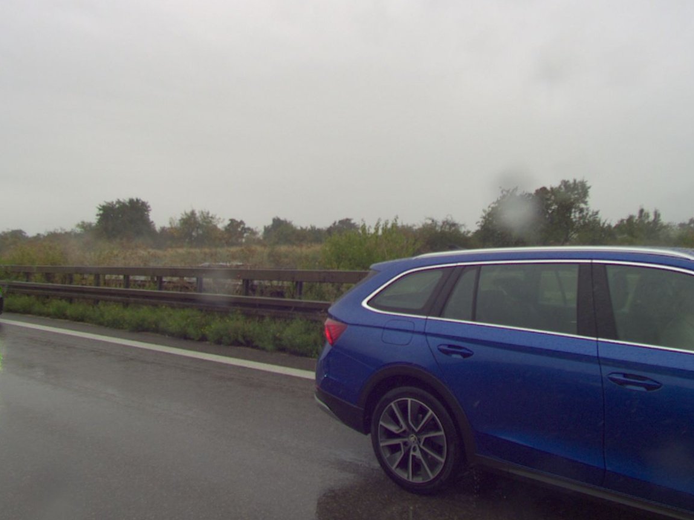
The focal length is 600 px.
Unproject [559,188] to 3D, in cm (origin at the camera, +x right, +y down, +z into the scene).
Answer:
(2451, -806, 7025)

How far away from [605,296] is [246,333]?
696cm

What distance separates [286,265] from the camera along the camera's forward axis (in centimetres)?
1133

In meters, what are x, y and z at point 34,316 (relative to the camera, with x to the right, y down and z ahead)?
(-7.71, 1.36, 14.71)

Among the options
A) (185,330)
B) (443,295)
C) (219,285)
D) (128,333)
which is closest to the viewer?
(443,295)

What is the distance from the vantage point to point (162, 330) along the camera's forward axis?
11.0m

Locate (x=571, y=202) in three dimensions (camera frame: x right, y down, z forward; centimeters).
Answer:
(2501, -629, 6793)

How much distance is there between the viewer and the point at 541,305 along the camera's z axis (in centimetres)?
338

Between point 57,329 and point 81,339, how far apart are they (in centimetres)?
207

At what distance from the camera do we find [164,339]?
1081 cm

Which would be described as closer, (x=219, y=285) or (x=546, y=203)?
(x=219, y=285)

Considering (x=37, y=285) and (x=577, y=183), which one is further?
(x=577, y=183)

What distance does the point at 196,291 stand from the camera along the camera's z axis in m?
12.6

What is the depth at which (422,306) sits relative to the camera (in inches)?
154

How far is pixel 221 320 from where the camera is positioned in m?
10.3

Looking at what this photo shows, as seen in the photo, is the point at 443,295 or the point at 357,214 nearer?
the point at 443,295

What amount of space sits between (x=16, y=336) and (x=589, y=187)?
220 ft

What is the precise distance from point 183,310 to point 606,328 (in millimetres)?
8853

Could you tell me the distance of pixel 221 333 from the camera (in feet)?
31.9

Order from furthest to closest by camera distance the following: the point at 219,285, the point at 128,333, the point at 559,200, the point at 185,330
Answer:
the point at 559,200, the point at 219,285, the point at 128,333, the point at 185,330

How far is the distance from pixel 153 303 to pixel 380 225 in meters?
4.64

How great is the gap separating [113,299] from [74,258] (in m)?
3.85

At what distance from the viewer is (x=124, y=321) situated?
467 inches
